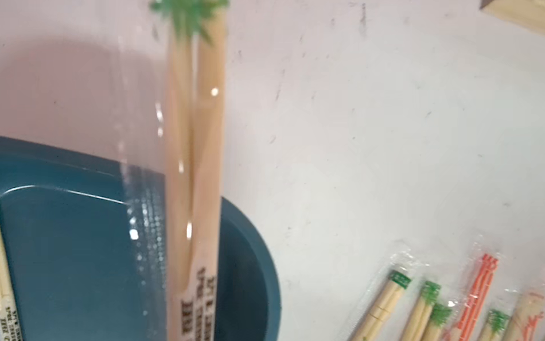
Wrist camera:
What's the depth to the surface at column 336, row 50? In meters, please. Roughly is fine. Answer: 0.23 m
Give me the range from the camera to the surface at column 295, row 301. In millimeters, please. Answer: 223 mm
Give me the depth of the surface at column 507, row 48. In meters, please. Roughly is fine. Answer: 0.26 m
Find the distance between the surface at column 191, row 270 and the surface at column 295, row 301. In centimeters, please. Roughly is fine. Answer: 15 cm
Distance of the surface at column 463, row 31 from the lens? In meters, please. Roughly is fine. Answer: 0.25 m
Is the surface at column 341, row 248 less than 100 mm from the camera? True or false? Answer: false
